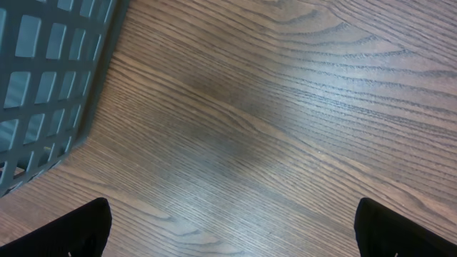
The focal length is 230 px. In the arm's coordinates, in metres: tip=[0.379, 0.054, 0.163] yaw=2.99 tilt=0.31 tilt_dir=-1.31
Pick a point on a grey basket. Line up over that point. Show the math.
Grey basket: at (59, 33)
Going straight down, the gripper lands at: (248, 133)
Error right in the image ≈ -0.133 m
Error up in the image ≈ 0.087 m
Image right, in the arm's axes = (cos(yaw), sin(yaw)) = (cos(2.99), sin(2.99)) = (-0.989, 0.151)
Image up, in the arm's axes = (-sin(yaw), cos(yaw)) = (-0.151, -0.989)
Move = error right × image right + error up × image up = -0.133 × (-0.989, 0.151) + 0.087 × (-0.151, -0.989) = (0.118, -0.106) m
New position = tip + move = (0.379, 0.054) + (0.118, -0.106) = (0.497, -0.052) m
Distance to move = √(0.118² + (-0.106)²) = 0.159 m
Already lined up (within 0.02 m)? 0.159 ≥ 0.02, so no
